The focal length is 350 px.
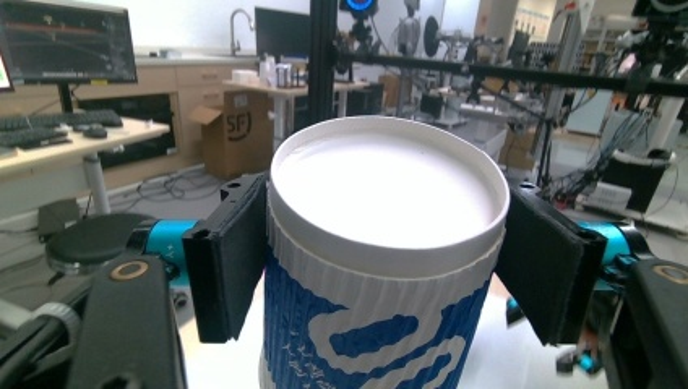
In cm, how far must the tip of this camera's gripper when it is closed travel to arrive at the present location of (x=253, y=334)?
47.4

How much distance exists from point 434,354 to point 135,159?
2829 mm

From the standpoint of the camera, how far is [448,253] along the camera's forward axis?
0.226ft

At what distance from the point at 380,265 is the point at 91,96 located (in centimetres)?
264.6

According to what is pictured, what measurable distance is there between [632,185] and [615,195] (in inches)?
4.95

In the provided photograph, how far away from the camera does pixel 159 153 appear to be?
261.9 centimetres

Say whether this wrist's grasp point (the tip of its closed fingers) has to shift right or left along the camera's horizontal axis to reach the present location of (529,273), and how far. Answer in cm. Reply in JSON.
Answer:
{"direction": "right", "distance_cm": 3.4}

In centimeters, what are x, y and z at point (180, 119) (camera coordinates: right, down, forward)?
(-124.1, -57.3, 266.8)

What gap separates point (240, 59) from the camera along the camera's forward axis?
3027mm

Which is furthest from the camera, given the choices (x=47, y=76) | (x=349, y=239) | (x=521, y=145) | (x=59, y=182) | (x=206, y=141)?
(x=521, y=145)

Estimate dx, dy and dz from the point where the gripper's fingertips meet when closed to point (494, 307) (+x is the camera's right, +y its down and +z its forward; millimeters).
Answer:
(254, 191, 502)

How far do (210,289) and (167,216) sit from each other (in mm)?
2293

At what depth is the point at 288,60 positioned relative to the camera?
9.869 ft

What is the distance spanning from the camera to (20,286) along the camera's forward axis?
145.9cm

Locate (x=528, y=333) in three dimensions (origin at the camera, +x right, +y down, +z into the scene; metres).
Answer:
(0.295, 0.223, 0.562)

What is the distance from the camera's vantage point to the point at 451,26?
4707 mm

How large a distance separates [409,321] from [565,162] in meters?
4.54

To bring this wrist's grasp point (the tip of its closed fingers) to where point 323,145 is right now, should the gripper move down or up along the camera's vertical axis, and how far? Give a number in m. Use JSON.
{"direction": "up", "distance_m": 0.022}

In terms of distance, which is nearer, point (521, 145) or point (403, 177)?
point (403, 177)

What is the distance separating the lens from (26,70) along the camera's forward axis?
1.35 metres

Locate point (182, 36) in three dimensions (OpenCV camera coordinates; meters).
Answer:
(-1.352, -1.323, 2.928)

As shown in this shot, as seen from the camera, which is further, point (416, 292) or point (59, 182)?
point (59, 182)

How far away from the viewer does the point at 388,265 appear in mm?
68

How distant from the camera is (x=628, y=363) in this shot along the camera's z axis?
6.4 centimetres

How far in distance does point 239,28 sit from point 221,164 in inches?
61.45

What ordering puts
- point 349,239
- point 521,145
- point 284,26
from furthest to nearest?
point 521,145
point 284,26
point 349,239

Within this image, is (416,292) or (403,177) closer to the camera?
(416,292)
